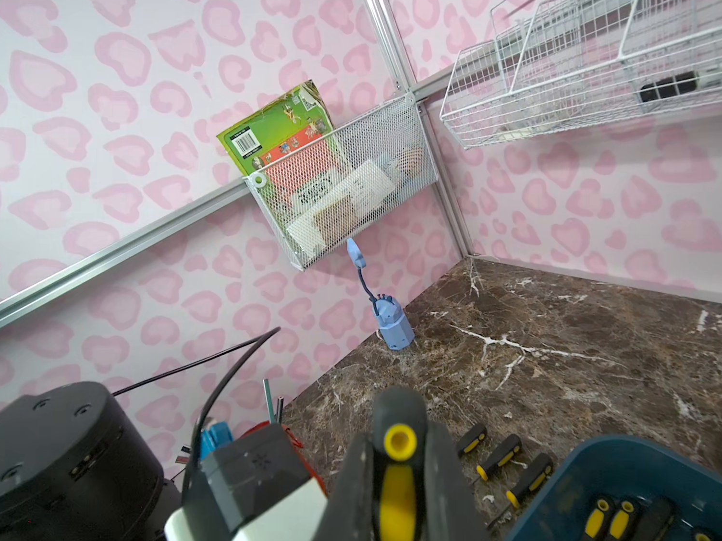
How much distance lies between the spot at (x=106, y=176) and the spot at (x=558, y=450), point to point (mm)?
About 748 mm, straight-line.
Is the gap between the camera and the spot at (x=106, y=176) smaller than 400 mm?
no
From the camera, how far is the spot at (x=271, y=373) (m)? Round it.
Estimated at 0.72 m.
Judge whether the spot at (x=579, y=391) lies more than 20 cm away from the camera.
yes
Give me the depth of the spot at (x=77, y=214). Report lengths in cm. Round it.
55 cm, roughly.
